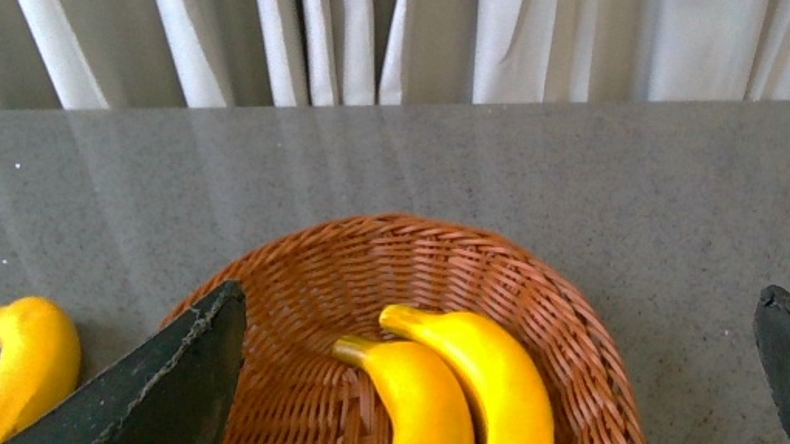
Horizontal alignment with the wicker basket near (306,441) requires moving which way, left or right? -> left
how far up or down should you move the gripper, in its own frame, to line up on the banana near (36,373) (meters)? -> 0.195 down
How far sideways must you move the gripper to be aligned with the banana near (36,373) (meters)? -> 0.234 to the left
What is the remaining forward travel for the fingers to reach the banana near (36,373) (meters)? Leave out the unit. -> 0.153
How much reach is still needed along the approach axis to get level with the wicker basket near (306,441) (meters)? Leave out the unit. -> 0.129
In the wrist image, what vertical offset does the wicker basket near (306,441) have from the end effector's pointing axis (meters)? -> 0.218 down
